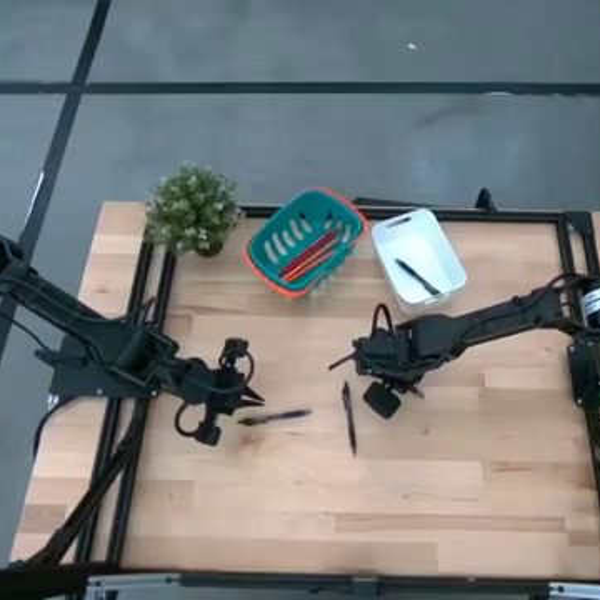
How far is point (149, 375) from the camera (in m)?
0.786
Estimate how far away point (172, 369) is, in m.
0.753
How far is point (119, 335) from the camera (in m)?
0.783
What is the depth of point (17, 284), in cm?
72.7
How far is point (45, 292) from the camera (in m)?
0.745
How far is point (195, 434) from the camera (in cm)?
88.2
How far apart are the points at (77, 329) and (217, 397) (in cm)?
22.5
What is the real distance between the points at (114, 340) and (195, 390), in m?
0.142
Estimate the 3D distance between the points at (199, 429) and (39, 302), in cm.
31.1
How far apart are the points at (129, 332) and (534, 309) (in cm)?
58.2
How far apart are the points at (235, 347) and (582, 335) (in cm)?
54.2
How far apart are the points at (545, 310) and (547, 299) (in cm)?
1.8
